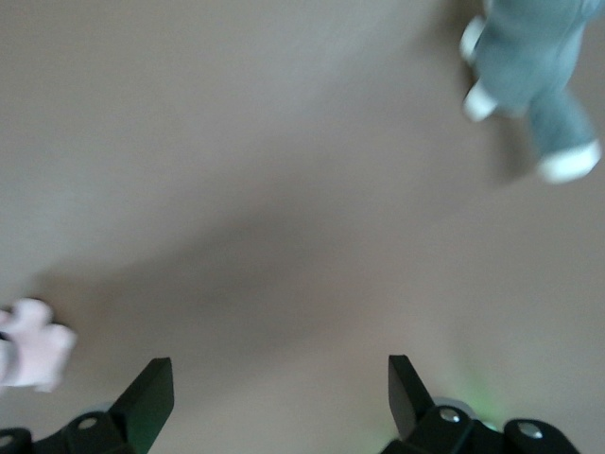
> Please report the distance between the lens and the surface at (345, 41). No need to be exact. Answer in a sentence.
Looking through the camera, the surface at (345, 41) is about 45cm away.
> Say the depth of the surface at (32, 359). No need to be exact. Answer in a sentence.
From where the picture was taken, the surface at (32, 359) is about 50cm away.
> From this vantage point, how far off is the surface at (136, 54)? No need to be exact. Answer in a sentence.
From the look of it, the surface at (136, 54) is 45cm from the camera.
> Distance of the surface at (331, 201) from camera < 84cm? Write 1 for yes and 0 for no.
1
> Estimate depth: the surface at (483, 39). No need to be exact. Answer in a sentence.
The surface at (483, 39) appears at a camera distance of 41cm.
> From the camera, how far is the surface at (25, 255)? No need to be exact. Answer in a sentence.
The distance between the camera and the surface at (25, 255) comes out to 53cm.
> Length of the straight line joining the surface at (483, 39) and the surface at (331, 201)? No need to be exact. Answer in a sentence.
The straight-line distance between the surface at (483, 39) and the surface at (331, 201) is 26cm.
